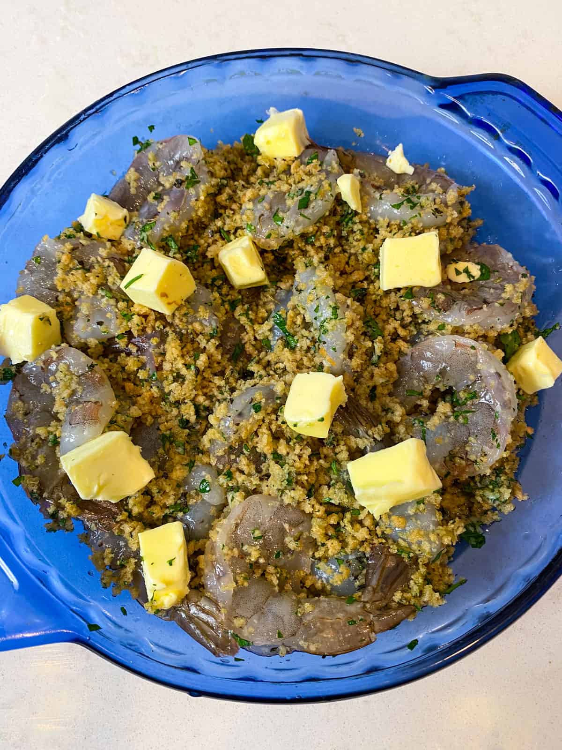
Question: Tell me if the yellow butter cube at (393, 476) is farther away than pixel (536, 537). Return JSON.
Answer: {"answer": false}

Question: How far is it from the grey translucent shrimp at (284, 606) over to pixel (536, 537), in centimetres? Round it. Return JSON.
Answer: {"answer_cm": 11}

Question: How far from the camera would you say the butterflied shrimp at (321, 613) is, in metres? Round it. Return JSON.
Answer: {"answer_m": 0.27}

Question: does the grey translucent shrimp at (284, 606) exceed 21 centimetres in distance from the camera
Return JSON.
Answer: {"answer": true}

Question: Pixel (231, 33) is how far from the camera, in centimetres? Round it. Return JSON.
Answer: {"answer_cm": 38}

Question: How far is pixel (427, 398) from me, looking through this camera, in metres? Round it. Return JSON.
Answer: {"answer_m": 0.30}

